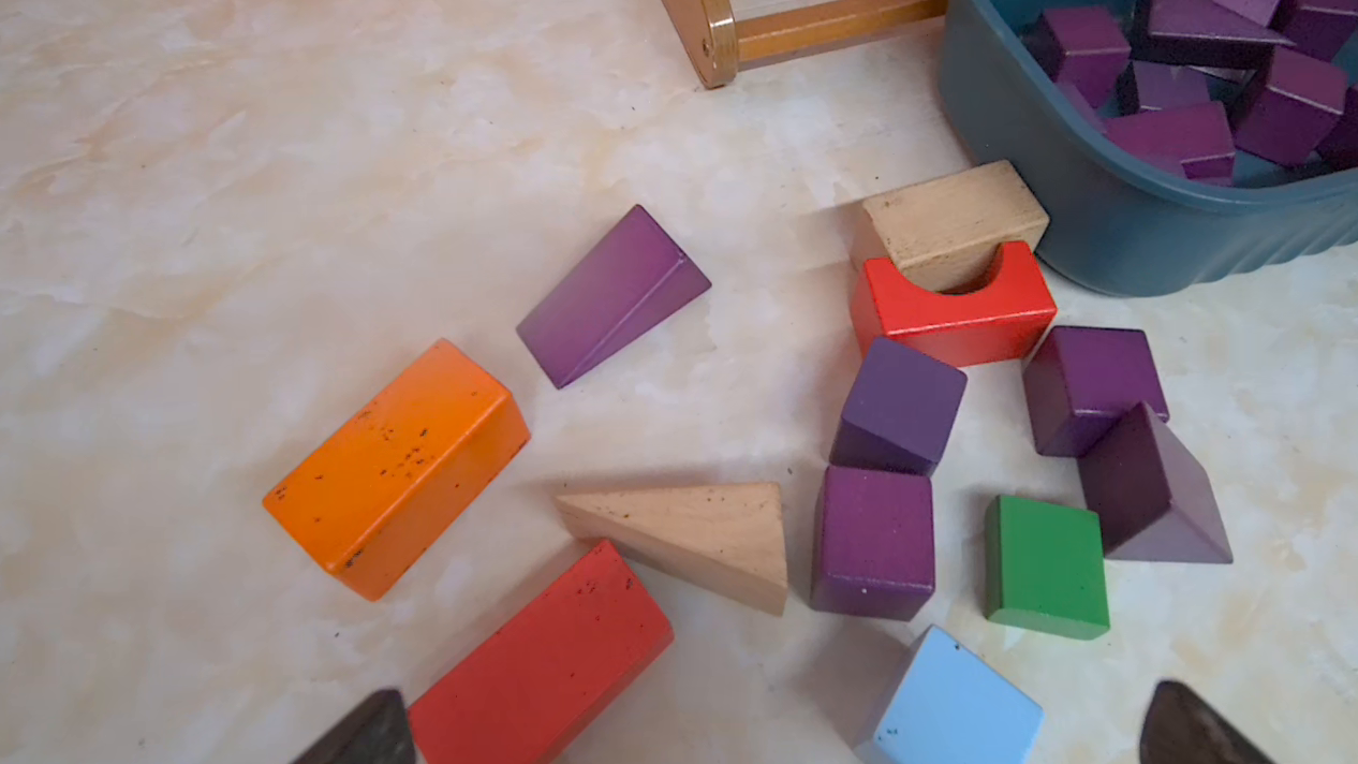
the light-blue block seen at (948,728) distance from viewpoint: 0.163 metres
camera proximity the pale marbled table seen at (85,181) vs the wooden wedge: The wooden wedge
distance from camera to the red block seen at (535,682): 0.177 metres
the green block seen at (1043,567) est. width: 0.032 metres
